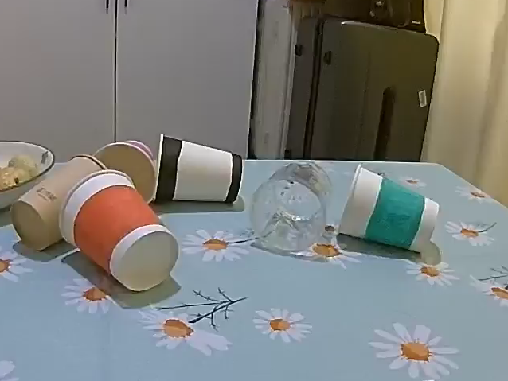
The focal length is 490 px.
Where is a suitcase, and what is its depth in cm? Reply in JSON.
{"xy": [364, 81], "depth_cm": 128.6}
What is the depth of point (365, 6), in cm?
121.2
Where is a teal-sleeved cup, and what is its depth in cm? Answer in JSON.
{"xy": [386, 211], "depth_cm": 44.5}
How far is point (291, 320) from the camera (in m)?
0.360
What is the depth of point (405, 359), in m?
0.324
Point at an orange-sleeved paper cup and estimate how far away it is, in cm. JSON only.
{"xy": [107, 218], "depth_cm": 37.4}
